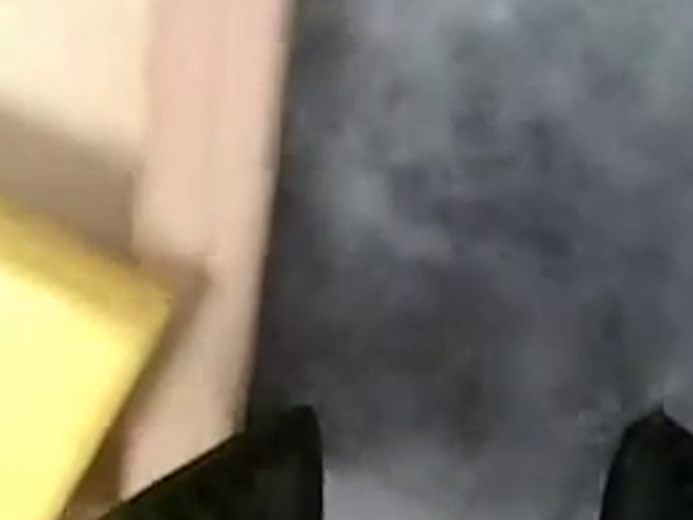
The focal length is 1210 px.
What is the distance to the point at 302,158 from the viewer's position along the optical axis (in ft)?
0.370

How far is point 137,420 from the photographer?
0.123m

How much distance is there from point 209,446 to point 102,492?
14 mm

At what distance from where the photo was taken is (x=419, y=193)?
114 millimetres

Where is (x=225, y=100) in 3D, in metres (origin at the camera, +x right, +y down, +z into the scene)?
(-0.011, -0.014, 0.107)

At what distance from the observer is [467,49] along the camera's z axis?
10.6cm

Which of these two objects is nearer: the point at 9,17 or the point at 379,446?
the point at 9,17

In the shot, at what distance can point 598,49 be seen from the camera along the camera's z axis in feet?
0.349

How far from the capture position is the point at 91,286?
0.361 feet

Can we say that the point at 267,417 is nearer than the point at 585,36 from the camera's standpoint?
No

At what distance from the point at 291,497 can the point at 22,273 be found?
0.033 m

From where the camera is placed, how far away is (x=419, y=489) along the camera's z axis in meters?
0.132

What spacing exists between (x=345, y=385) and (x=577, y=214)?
3.0 cm

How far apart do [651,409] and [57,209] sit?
0.063 m

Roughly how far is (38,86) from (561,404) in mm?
61

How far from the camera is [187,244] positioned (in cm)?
11.4

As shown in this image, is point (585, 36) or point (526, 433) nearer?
point (585, 36)

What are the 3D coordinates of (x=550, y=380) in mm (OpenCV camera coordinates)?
(21, 12, 124)

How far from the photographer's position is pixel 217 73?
10.6 centimetres

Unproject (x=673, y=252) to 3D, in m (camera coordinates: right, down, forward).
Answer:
(0.031, -0.001, 0.116)

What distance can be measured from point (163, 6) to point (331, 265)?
3.1 centimetres
